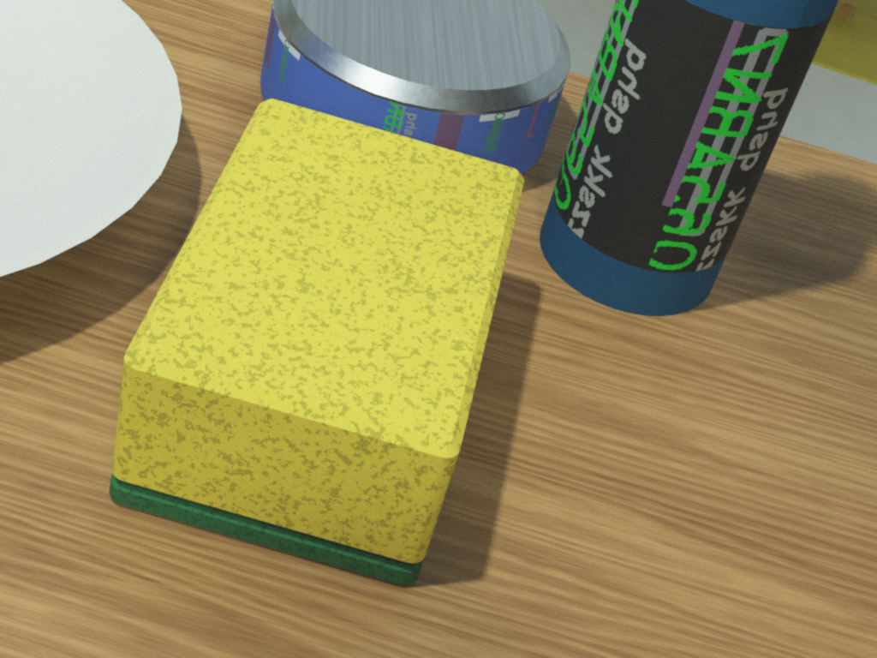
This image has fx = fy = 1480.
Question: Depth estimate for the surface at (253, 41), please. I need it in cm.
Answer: 44.9 centimetres from the camera.

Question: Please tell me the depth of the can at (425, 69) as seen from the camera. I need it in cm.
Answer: 39.0 centimetres.

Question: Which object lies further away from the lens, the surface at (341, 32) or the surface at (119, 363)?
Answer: I'd go with the surface at (341, 32).

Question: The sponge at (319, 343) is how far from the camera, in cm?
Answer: 29.1 centimetres.

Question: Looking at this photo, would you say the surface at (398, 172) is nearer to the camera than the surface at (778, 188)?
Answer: Yes.

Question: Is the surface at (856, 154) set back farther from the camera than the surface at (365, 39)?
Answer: Yes.

